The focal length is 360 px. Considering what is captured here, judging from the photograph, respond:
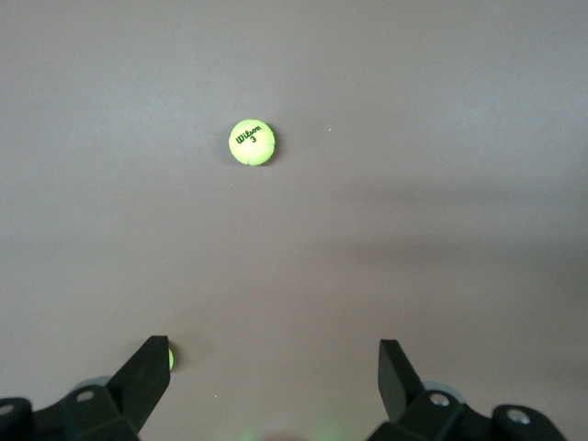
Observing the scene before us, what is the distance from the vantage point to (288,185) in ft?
1.931

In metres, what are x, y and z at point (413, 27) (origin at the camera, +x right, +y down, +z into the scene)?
(0.179, -0.302, 0.539)

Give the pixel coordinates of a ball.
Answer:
(251,141)

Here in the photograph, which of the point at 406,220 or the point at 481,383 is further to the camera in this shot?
the point at 481,383

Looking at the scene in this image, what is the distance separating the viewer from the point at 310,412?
66.8 centimetres

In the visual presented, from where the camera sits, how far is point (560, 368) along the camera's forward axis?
64.1 centimetres

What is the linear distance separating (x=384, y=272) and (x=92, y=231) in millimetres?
508

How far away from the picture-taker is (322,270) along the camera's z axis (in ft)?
2.018

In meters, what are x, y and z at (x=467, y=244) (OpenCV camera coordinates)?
(0.289, 0.035, 0.602)

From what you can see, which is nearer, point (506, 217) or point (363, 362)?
point (506, 217)

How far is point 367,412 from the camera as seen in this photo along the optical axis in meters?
0.665

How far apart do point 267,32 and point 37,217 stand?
1.623 ft

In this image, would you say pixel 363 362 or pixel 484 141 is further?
pixel 363 362

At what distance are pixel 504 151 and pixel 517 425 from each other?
582 mm

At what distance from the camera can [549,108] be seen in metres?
0.559

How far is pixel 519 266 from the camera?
0.608 meters

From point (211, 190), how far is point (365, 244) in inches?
10.76

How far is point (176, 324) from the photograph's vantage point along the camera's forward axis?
639 mm
